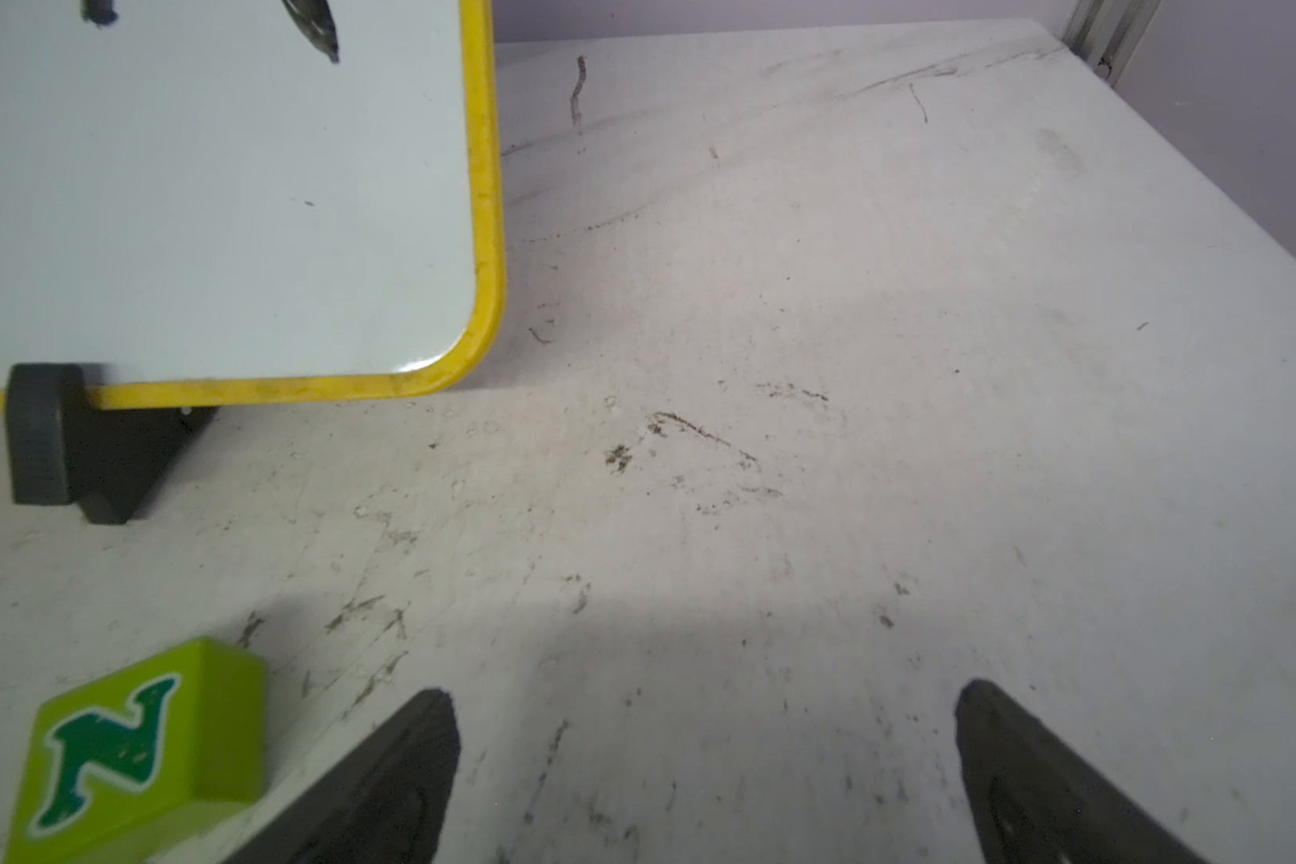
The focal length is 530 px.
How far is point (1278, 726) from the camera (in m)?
0.116
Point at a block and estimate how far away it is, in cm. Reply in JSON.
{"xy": [147, 748], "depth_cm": 9.6}
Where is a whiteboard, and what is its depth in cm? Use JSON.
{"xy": [215, 205], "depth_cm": 12.5}
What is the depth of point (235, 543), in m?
0.139
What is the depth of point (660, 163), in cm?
23.7
